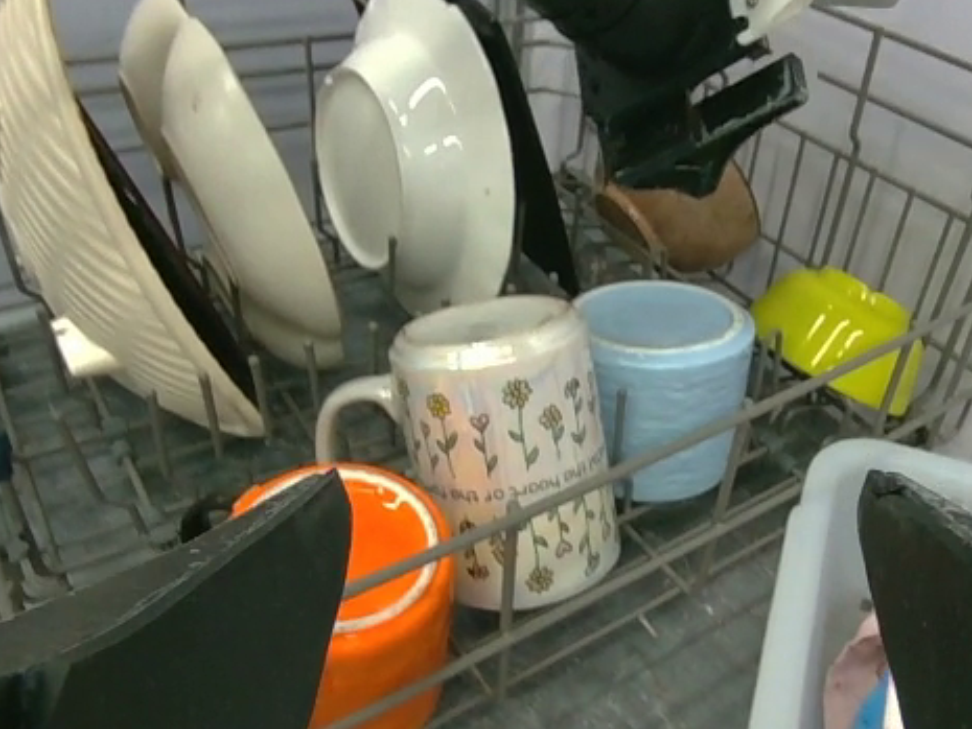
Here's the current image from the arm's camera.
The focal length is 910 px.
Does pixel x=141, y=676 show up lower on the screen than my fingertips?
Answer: yes
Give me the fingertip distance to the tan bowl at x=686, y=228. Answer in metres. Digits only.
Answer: 0.449
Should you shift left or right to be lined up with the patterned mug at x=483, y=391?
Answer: left
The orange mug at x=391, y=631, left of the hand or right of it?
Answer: left
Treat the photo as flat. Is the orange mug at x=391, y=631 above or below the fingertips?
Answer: below
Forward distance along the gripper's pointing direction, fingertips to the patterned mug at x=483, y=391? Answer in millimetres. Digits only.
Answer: 142
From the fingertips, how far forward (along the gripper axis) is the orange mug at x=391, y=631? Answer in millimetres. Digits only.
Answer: 45
